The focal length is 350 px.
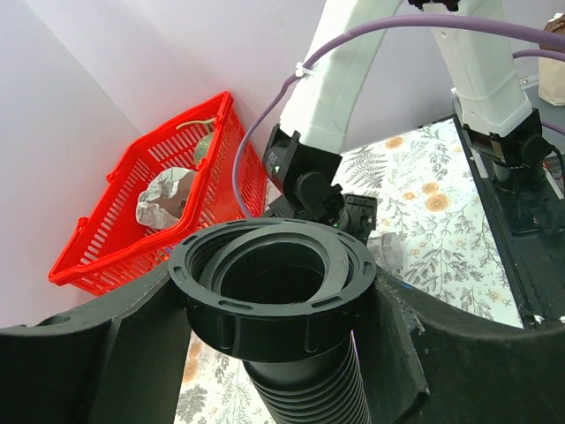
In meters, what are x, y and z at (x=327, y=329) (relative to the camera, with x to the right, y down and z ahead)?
(0.014, 0.032, 0.096)

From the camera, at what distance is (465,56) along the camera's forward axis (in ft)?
1.226

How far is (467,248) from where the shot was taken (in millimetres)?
512

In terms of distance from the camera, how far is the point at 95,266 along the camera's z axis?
549 millimetres

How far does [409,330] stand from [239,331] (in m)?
0.044

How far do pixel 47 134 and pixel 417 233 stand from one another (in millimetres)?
754

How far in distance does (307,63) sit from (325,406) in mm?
305

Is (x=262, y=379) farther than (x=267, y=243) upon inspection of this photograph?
No

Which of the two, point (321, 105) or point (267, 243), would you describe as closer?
point (267, 243)

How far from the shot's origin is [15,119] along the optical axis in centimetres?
66.6

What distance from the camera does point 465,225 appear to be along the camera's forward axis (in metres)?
0.539

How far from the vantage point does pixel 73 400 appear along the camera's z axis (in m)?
0.061

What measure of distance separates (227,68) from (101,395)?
31.31 inches

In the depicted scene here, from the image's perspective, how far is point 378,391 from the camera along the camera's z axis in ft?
0.331

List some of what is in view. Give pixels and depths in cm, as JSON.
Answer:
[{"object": "black hose", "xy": [275, 284], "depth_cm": 14.6}]

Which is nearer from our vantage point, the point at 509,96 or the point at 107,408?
the point at 107,408

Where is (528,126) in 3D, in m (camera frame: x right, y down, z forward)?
(0.325, -0.113, 0.439)

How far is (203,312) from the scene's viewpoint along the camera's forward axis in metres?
0.098
